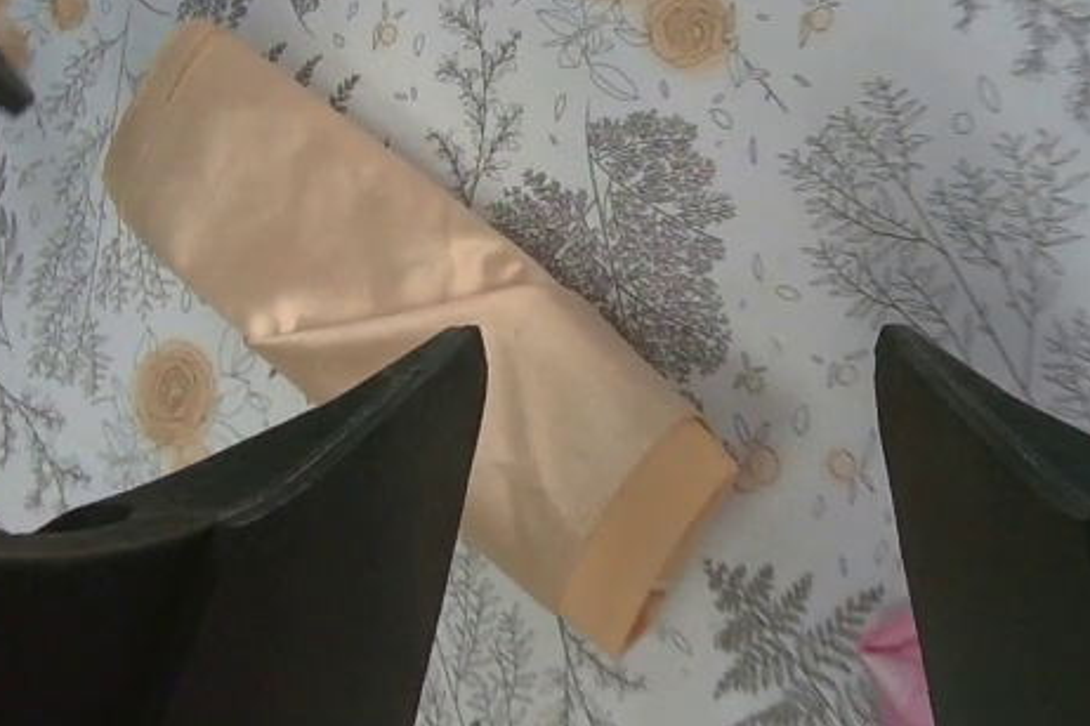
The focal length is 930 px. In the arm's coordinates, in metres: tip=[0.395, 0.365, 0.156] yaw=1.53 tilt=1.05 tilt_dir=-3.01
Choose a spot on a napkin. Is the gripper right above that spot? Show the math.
Napkin: at (331, 253)
Spot straight below the gripper: (812, 361)
Offset right in the image ≈ -0.158 m
Offset up in the image ≈ 0.036 m
Image right, in the arm's axes = (cos(yaw), sin(yaw)) = (cos(1.53), sin(1.53)) = (0.041, 0.999)
Image up, in the arm's axes = (-sin(yaw), cos(yaw)) = (-0.999, 0.041)
Move = offset right * image right + offset up * image up = -0.158 * (0.041, 0.999) + 0.036 * (-0.999, 0.041) = (-0.042, -0.156) m
New position = tip + move = (0.395, 0.365) + (-0.042, -0.156) = (0.353, 0.209) m
Distance to move = sqrt((-0.042)^2 + (-0.156)^2) = 0.162 m
Lined up (within 0.02 m)? 0.162 >= 0.02, so no
